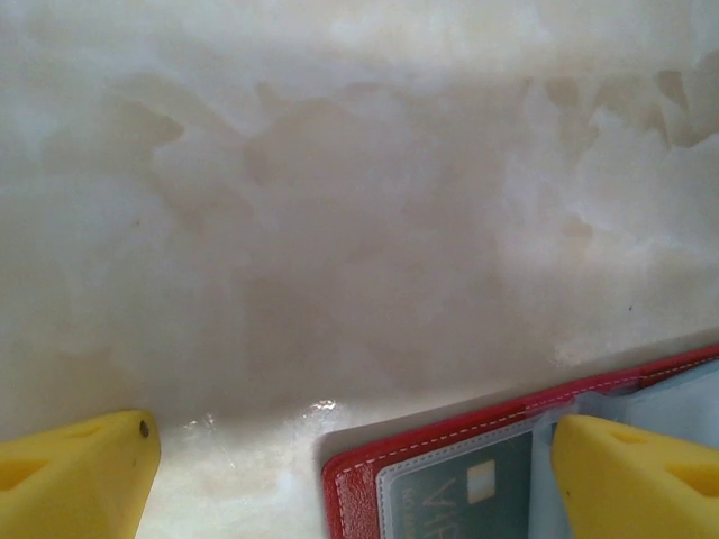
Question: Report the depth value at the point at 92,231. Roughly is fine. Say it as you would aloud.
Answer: Eighty-three millimetres

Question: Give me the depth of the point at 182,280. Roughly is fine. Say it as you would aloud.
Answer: Ninety millimetres

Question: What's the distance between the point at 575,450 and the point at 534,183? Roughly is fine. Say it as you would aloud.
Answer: Sixty-four millimetres

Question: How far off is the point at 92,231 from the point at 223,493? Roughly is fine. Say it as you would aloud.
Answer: Sixty-five millimetres

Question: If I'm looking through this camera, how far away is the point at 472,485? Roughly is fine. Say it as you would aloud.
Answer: One hundred twenty-one millimetres

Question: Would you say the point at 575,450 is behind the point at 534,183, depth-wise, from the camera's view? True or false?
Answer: False

